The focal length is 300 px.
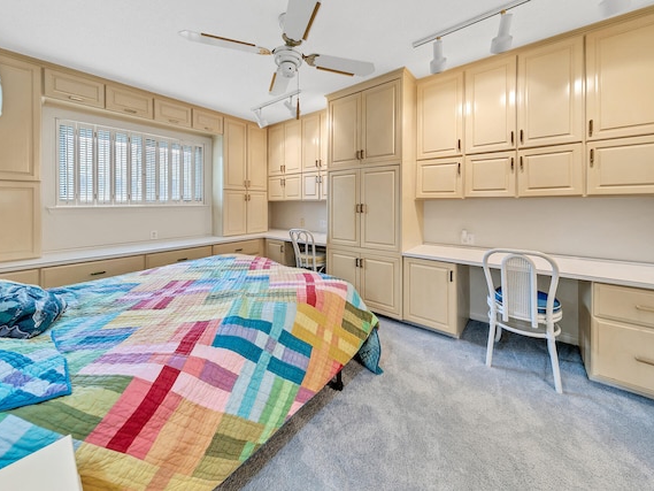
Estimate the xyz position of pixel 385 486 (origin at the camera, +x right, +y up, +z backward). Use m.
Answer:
(0.27, -1.12, -1.38)

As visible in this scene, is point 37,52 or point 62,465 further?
point 37,52

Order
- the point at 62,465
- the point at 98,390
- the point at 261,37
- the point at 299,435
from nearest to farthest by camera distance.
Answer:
the point at 62,465, the point at 98,390, the point at 299,435, the point at 261,37

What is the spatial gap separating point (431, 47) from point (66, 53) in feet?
10.3

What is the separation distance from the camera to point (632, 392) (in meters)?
1.96

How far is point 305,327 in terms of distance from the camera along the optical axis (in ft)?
5.82

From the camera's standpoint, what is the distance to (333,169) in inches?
140

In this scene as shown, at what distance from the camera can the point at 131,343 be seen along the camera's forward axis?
128cm

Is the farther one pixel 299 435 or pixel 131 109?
pixel 131 109

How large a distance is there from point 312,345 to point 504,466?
3.73 ft

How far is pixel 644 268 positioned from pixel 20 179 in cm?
515

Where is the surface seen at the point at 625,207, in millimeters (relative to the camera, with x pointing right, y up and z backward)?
(2423, 306, -2365)

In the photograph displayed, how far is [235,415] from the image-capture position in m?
1.30

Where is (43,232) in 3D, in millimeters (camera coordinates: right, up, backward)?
(-2849, 126, -3062)

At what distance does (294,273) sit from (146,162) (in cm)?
280

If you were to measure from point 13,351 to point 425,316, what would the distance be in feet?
9.35

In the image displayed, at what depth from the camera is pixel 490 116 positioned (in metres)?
2.68

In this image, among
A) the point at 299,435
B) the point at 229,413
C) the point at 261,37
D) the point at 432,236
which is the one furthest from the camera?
the point at 432,236

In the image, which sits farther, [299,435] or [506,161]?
[506,161]

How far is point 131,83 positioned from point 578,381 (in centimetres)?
489

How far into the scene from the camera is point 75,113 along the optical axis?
10.5 feet

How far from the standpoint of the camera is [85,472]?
875 mm

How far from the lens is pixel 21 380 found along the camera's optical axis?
960mm
